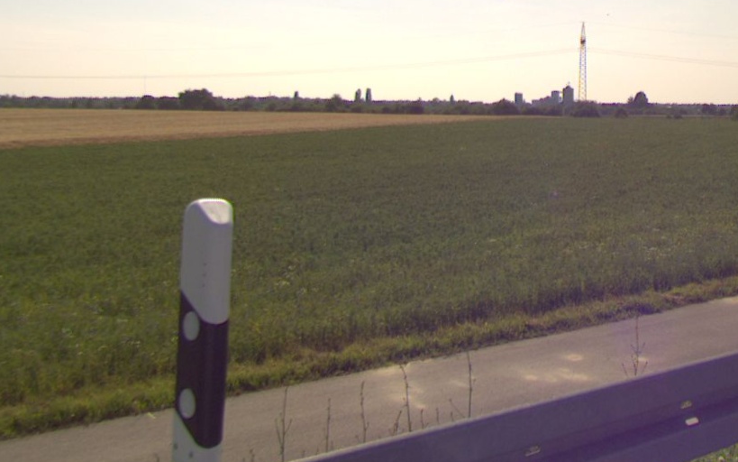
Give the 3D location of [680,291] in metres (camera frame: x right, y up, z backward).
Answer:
(6.05, -1.16, -16.87)

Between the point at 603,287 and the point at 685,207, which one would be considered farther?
the point at 685,207

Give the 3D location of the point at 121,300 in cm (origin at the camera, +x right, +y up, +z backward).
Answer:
(-385, -102, -1550)

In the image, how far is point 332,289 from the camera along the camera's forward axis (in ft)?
54.4

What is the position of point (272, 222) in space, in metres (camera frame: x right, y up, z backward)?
(-2.38, 0.25, -24.01)

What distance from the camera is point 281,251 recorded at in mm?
19863

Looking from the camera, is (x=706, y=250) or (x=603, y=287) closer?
(x=603, y=287)

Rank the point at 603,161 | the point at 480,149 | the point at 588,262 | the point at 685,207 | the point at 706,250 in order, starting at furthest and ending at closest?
the point at 480,149 > the point at 603,161 > the point at 685,207 > the point at 706,250 > the point at 588,262

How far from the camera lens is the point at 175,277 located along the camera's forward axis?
17337 mm

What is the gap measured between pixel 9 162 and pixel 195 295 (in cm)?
3917

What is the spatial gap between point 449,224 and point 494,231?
2009 millimetres

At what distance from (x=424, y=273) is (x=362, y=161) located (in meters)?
37.6

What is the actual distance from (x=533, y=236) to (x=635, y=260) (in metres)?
4.16

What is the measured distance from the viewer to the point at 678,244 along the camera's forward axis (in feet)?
68.7

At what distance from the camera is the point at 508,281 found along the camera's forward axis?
54.9ft

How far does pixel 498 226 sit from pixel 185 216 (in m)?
8.42

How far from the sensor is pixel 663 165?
1949 inches

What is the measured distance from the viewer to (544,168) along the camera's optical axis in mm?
48396

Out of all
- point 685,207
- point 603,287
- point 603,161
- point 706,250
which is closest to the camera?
point 603,287

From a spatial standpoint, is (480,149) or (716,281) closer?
(716,281)

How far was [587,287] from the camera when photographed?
1656 cm

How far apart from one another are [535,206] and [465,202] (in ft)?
8.44

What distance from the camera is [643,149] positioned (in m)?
64.7
